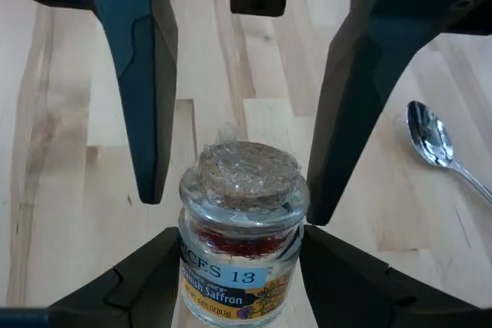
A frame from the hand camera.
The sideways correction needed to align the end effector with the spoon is 176 mm to the right.
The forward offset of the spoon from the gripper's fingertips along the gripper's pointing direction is 177 mm.
